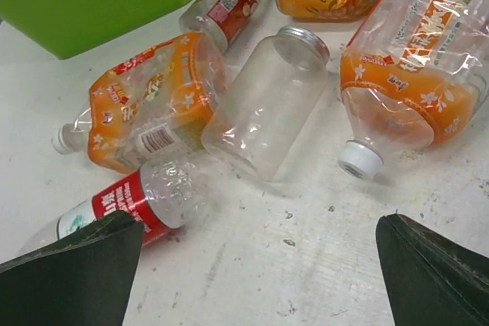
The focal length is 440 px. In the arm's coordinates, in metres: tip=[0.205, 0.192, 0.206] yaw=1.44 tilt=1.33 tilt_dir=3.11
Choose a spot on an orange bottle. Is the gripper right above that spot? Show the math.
Orange bottle: at (429, 47)
Going straight down, the gripper lands at: (366, 301)
Offset right in the image ≈ 0.075 m
Offset up in the image ≈ 0.169 m
Image right, in the arm's axes = (cos(yaw), sin(yaw)) = (cos(1.44), sin(1.44)) = (0.130, 0.991)
Image up, in the arm's axes = (-sin(yaw), cos(yaw)) = (-0.991, 0.130)
Move = offset right · image right + offset up · image up = 0.075 · (0.130, 0.991) + 0.169 · (-0.991, 0.130) = (-0.158, 0.096) m
Target = tip + move = (0.205, 0.192) + (-0.158, 0.096) = (0.047, 0.288) m
Distance to move = √((-0.158)² + 0.096²) = 0.185 m
Lined up (within 0.02 m)? 0.185 ≥ 0.02, so no
